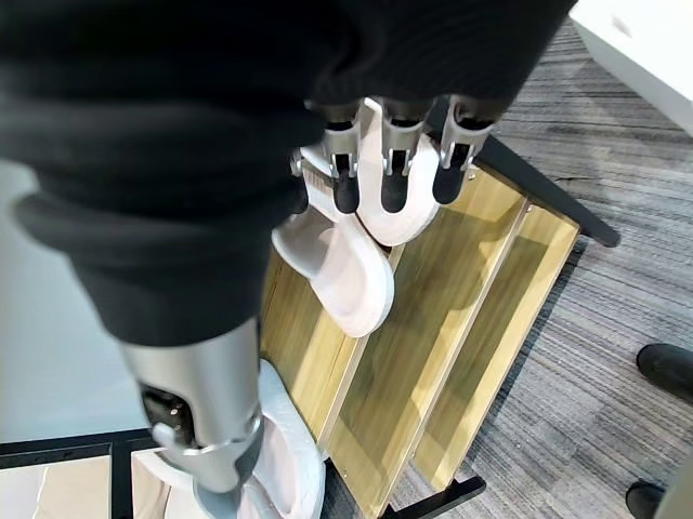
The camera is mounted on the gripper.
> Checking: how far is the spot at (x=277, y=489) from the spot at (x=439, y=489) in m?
approx. 0.394 m
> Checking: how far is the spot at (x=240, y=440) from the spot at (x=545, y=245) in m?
approx. 0.591 m
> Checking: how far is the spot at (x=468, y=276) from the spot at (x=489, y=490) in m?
approx. 0.459 m
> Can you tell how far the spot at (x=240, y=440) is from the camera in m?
approx. 0.069 m
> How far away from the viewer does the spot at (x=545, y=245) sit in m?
approx. 0.537 m
